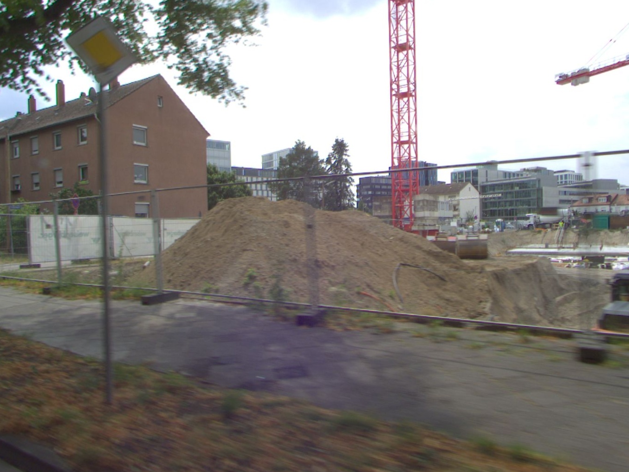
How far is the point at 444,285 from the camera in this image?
1648 cm

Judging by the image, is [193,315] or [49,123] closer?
[193,315]

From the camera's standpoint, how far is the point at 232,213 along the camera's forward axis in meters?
15.7

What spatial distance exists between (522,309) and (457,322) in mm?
5212

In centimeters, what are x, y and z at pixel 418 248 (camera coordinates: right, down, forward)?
(425, 50, 1859)

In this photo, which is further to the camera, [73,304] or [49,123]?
[49,123]

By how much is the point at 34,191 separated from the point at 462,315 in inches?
1422

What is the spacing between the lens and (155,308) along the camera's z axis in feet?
26.0

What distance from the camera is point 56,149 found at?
35548 millimetres

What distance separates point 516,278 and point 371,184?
16.2 m

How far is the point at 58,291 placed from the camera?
32.7ft

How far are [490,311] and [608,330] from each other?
524cm

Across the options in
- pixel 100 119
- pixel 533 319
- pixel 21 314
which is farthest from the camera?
pixel 533 319

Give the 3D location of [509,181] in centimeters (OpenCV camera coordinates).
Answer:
(211, -57, 488)

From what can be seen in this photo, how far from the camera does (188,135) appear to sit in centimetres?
3786

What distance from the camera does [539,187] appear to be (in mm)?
4831

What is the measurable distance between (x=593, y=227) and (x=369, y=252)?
40.2 feet

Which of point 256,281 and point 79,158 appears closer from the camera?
point 256,281

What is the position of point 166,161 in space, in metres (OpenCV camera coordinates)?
(-11.57, -5.63, 36.08)

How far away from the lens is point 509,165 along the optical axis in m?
4.92

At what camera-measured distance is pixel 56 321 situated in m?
7.12

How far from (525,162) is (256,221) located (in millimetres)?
11364

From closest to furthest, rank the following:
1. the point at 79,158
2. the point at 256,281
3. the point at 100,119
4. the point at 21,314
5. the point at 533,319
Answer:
1. the point at 100,119
2. the point at 21,314
3. the point at 256,281
4. the point at 533,319
5. the point at 79,158
